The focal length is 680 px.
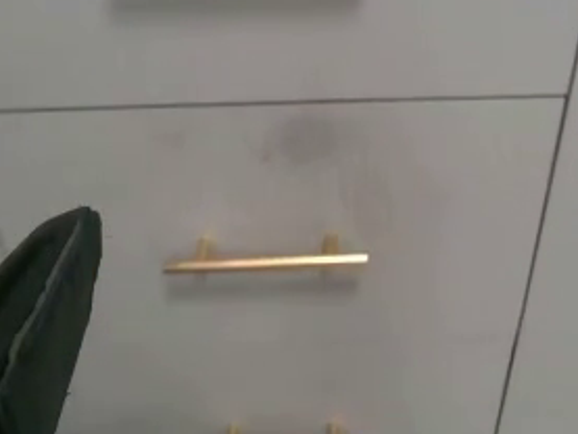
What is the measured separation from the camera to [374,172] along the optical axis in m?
0.483

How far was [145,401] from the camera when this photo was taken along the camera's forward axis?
64.1 centimetres

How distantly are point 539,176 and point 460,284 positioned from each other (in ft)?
0.377

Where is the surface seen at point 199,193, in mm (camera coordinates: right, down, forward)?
(-65, -17, 492)

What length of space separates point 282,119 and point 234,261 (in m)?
0.119

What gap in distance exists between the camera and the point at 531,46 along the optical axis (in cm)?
42.5

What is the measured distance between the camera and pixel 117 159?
47.4cm

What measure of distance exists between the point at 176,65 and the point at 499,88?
210mm

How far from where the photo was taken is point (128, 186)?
0.488m

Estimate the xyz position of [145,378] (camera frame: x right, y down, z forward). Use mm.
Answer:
(-132, 148, 619)

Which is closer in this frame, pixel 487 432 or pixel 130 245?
pixel 130 245

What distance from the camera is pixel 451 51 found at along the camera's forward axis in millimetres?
427

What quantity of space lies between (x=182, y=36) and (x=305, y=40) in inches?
2.97

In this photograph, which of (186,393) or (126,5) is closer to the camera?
(126,5)

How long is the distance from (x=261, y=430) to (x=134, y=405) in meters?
0.128

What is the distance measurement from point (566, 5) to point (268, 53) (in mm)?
184

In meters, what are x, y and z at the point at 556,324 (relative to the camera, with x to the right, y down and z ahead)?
(0.234, 0.094, 0.583)

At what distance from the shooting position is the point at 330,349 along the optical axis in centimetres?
59.8

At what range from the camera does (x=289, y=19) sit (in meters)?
0.414

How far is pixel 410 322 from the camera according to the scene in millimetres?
579

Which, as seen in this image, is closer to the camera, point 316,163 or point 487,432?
point 316,163
